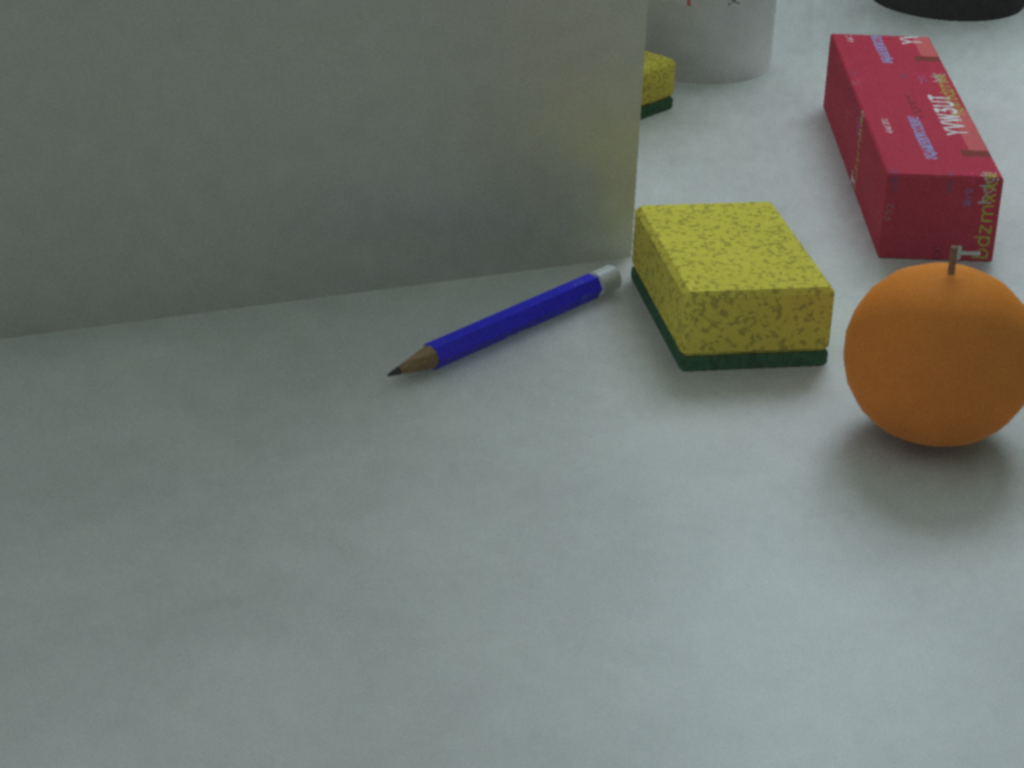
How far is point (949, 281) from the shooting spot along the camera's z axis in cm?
79.2

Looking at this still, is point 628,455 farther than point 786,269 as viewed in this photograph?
No

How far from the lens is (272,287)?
90.1 centimetres

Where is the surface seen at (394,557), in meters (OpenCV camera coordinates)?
(-0.037, 0.055, 0.734)

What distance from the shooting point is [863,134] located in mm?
1013

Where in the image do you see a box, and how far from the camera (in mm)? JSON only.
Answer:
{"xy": [911, 149], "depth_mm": 977}

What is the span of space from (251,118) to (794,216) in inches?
10.35

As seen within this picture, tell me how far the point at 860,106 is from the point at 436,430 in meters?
0.313

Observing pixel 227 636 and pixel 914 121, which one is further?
pixel 914 121

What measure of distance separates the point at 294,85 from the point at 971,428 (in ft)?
0.925

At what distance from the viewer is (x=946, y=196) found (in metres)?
0.954

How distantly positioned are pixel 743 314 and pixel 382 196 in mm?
152

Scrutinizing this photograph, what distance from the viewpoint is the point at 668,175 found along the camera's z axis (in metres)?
1.045

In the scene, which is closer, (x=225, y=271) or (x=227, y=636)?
(x=227, y=636)

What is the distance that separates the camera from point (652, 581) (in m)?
0.726

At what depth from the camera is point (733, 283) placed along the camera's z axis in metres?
0.858

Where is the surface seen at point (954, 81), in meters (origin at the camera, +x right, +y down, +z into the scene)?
(0.226, -0.155, 1.180)

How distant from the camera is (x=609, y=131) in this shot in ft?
3.048
